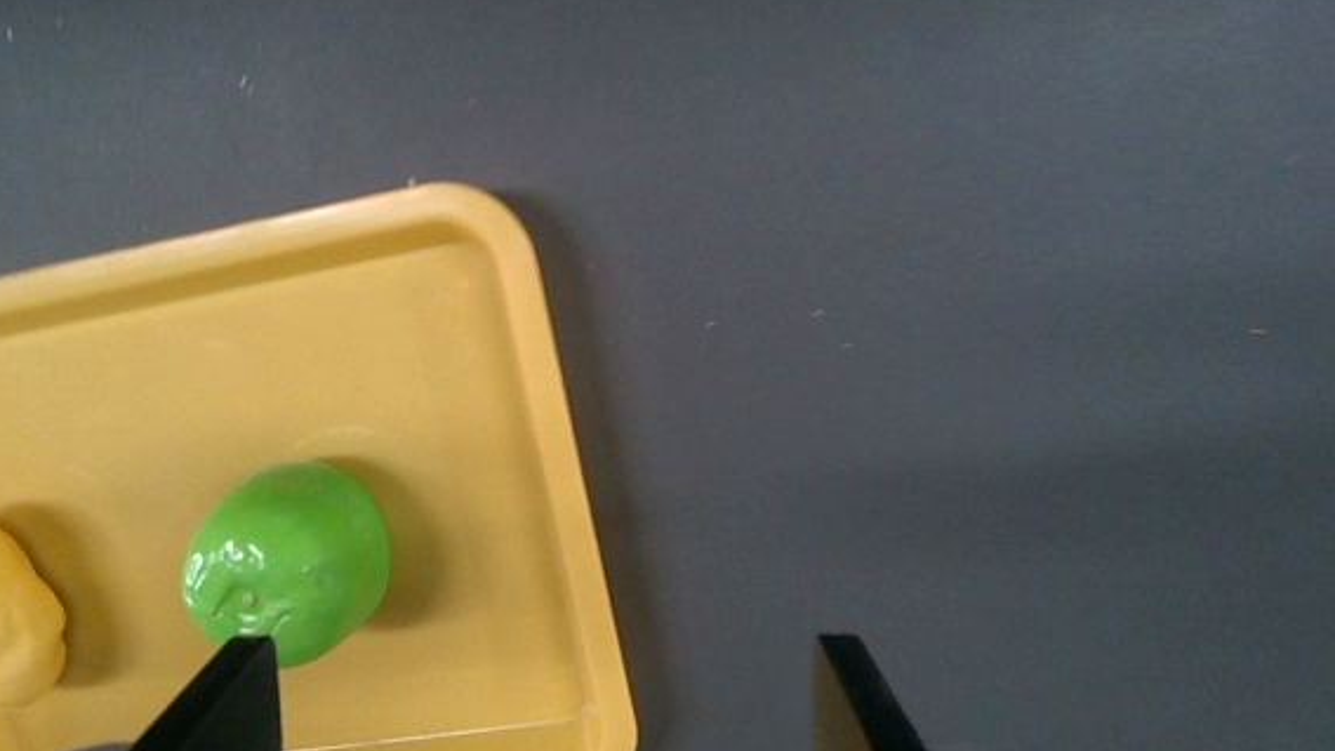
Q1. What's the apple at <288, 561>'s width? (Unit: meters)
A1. 0.080m.

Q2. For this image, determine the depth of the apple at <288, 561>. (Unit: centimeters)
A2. 33.5cm.

